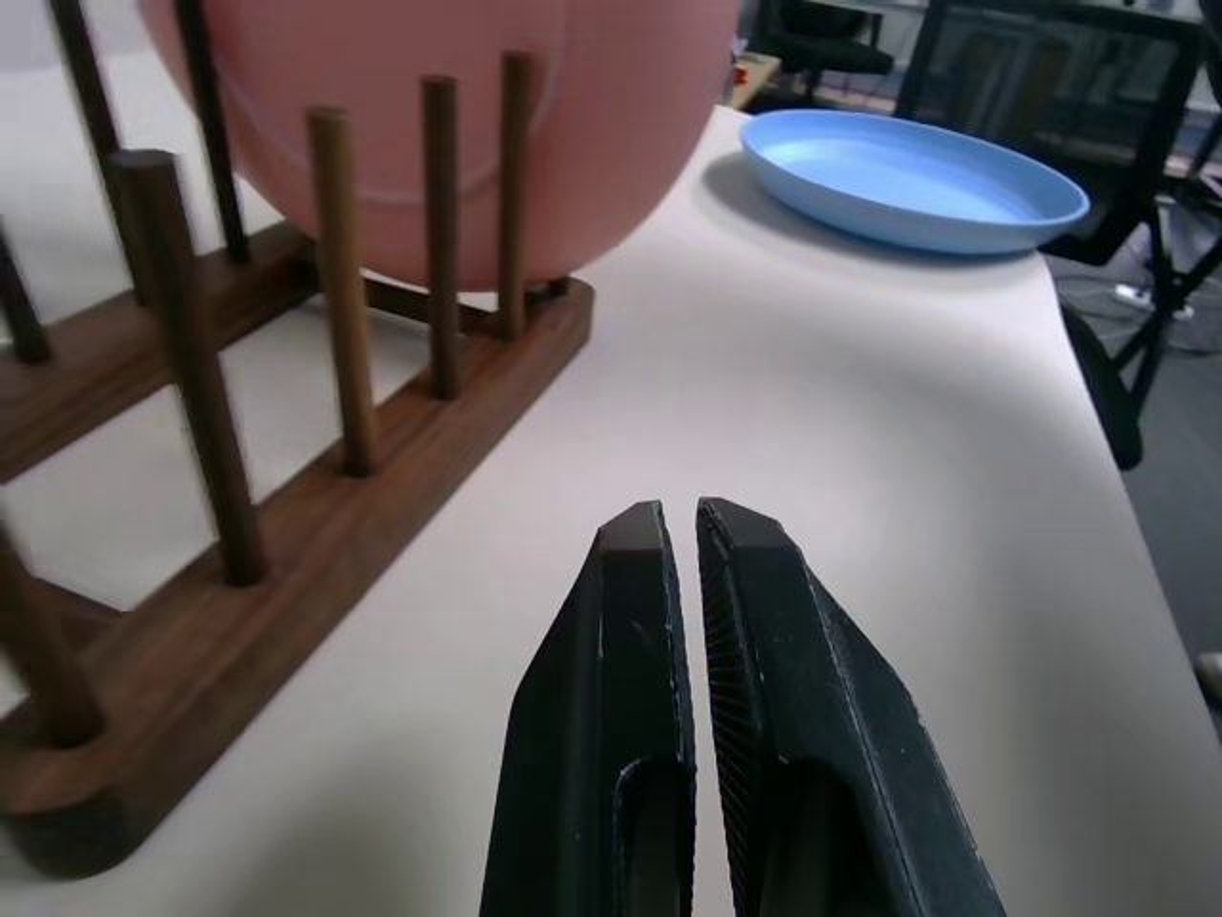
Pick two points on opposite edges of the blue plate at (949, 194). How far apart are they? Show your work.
Real size: about 17.6 cm
Opposite edges: (743, 150), (1080, 222)
Apparent size = sqrt((1080 - 743)^2 + (222 - 150)^2) = 345 px
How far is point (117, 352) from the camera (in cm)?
21.4
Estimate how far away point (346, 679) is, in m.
0.157
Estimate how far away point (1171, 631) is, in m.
0.193
